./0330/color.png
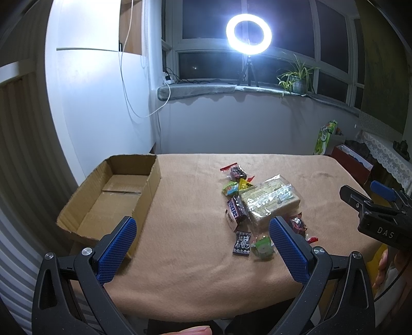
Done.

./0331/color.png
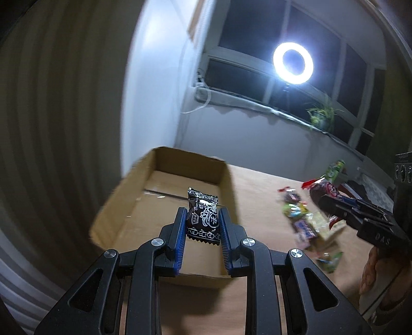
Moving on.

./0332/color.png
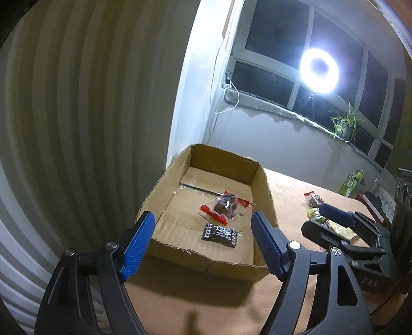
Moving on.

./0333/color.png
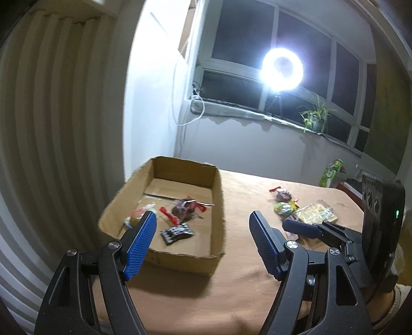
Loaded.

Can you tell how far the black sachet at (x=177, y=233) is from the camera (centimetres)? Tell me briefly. It's about 24.3 cm away.
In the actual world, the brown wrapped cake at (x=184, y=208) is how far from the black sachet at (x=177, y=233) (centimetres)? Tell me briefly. They're about 5.0 cm apart.
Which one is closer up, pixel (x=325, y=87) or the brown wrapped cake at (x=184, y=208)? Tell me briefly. I'd say the brown wrapped cake at (x=184, y=208).
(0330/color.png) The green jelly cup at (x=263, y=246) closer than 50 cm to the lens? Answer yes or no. yes
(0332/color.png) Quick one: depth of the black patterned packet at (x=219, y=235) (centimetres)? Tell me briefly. I'd estimate 21.6 cm.
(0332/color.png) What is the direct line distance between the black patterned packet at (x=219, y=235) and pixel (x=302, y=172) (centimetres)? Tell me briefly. Somewhere around 90.7 cm.
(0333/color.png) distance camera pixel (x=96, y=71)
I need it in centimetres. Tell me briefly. Around 17.1 cm.
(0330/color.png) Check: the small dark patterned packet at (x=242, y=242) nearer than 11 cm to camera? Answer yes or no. no
